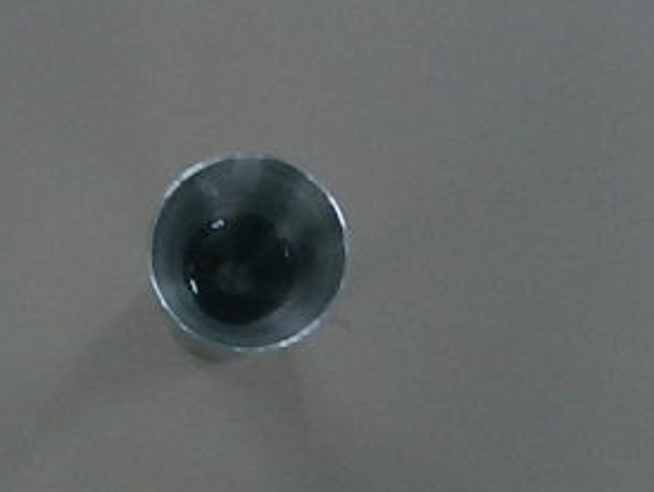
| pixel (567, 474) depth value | 38.4 cm. |
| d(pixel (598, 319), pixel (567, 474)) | 5.6 cm. |
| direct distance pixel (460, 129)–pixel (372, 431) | 11.0 cm. |
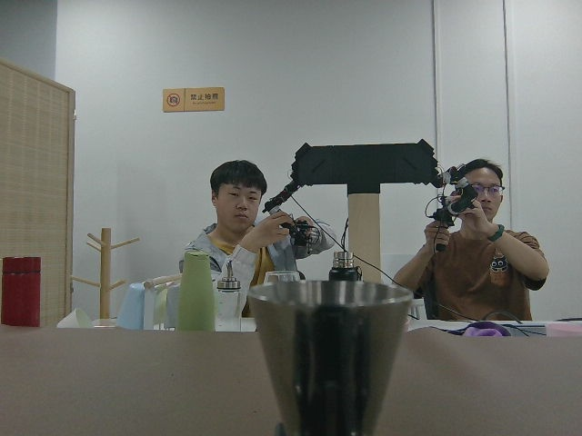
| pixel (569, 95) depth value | 250.9 cm. |
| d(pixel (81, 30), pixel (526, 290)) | 299.9 cm. |
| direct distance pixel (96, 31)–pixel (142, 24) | 31.2 cm. |
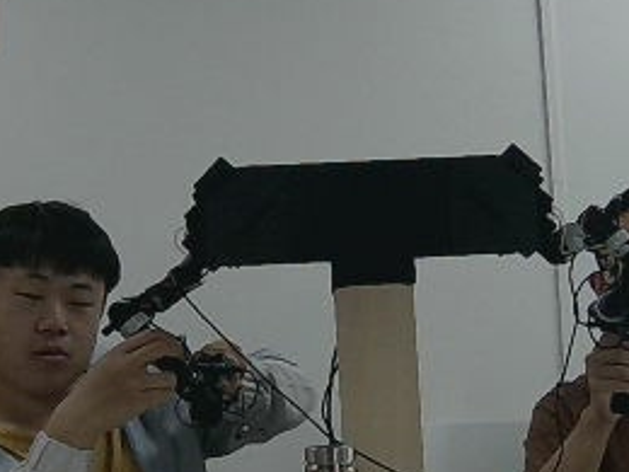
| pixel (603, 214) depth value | 138.3 cm. |
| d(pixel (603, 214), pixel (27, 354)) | 78.2 cm. |
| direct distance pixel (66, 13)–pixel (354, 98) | 71.1 cm. |
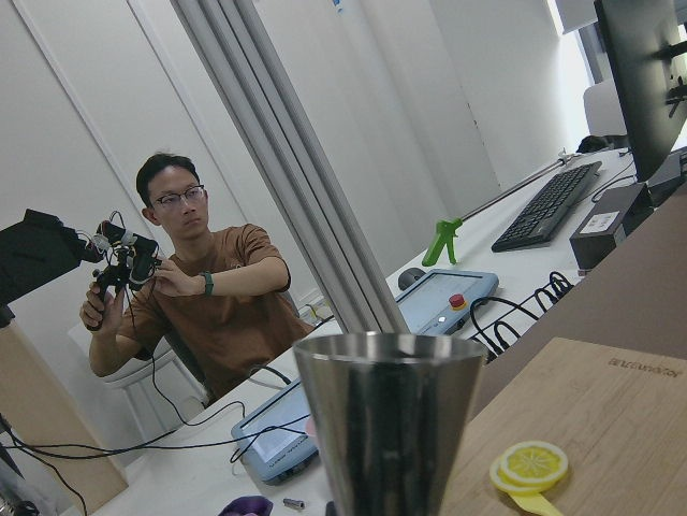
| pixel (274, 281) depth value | 146.6 cm. |
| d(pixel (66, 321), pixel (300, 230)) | 197.8 cm. |
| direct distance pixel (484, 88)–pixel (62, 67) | 185.2 cm. |
